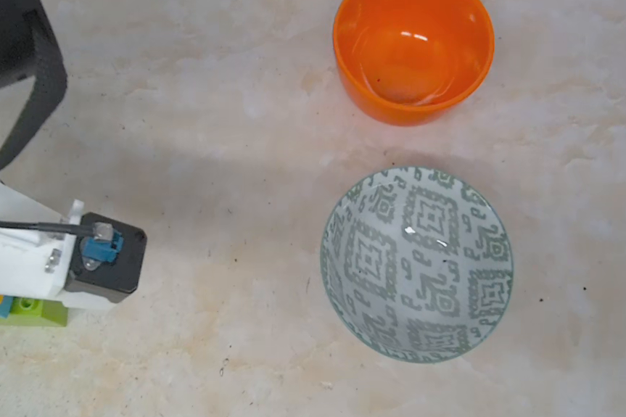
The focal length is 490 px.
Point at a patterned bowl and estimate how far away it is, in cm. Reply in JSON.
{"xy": [416, 246], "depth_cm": 32.9}
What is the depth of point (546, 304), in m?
0.34
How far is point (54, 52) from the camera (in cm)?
13.9
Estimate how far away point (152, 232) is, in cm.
35.3
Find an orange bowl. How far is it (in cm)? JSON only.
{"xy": [412, 28], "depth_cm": 36.0}
